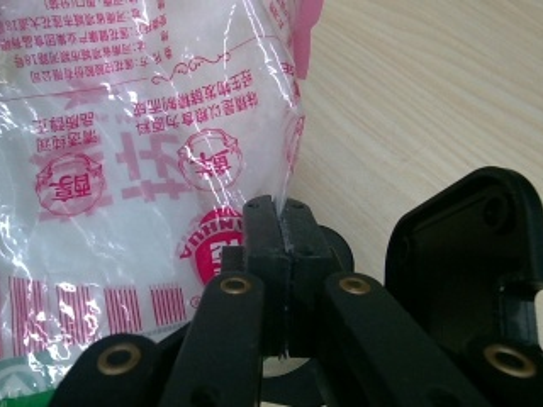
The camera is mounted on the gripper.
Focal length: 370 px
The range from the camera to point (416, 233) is 0.136 m.
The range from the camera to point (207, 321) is 0.061 m.
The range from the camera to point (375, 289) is 0.073 m.
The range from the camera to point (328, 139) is 0.270 m.
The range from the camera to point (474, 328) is 0.076 m.
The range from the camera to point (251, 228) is 0.093 m.
